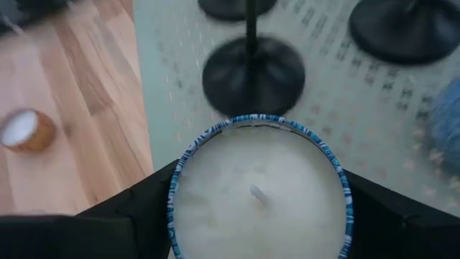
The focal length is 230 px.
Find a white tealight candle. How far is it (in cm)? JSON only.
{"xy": [259, 200], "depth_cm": 8.0}
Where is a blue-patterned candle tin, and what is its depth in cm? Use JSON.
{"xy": [254, 119], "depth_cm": 8.6}
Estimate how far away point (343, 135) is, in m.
0.14
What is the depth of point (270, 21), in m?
0.18
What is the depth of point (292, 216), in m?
0.08
